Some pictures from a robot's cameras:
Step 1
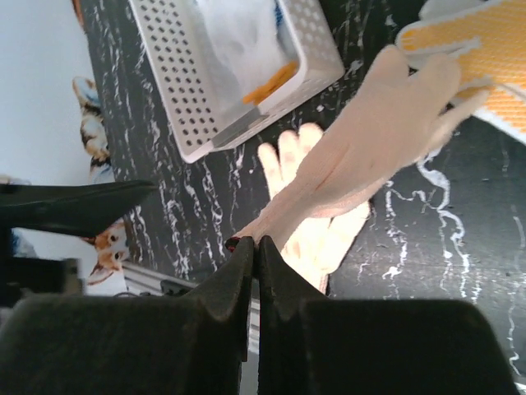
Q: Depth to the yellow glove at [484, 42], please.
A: That's 22.4 cm.
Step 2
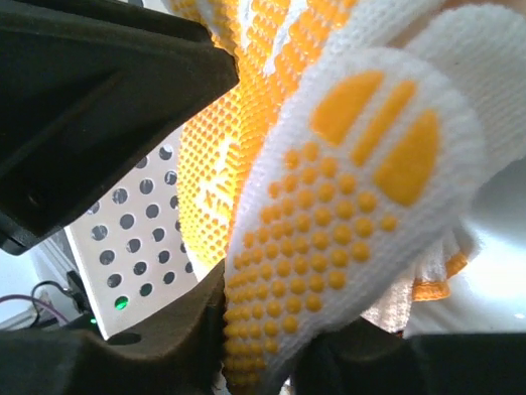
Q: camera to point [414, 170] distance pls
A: 6.4 cm, roughly.
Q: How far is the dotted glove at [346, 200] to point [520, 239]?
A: About 9.0 cm apart.
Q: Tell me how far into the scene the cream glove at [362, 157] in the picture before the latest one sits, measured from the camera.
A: I'd say 16.1 cm.
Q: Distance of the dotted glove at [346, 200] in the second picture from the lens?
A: 7.0 cm or so.
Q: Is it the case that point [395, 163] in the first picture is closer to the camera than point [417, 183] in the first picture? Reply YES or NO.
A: YES
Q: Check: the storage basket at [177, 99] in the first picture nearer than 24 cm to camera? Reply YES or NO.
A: NO
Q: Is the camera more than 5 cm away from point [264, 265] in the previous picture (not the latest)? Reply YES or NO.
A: YES
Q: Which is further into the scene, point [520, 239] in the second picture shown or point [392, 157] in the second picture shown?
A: Point [520, 239] in the second picture shown, it's more distant.
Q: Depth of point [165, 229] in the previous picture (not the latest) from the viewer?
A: Close to 65.0 cm.
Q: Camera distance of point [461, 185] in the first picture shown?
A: Maybe 27.4 cm.
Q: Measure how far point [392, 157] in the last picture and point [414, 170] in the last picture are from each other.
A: Best guess: 0.4 cm.
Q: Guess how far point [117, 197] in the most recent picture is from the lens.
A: It's 20.7 cm away.
